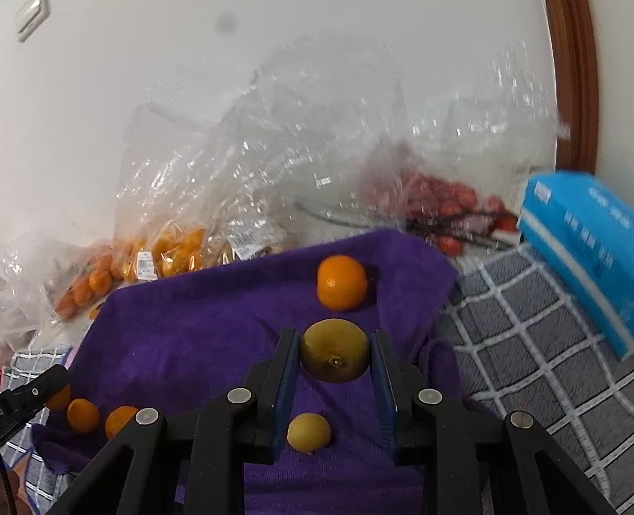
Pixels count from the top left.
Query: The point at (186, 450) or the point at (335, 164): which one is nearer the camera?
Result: point at (186, 450)
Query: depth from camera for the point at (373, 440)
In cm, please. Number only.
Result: 14.9
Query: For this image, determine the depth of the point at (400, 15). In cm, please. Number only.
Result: 28.2
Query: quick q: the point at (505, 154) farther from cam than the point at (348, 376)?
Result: Yes
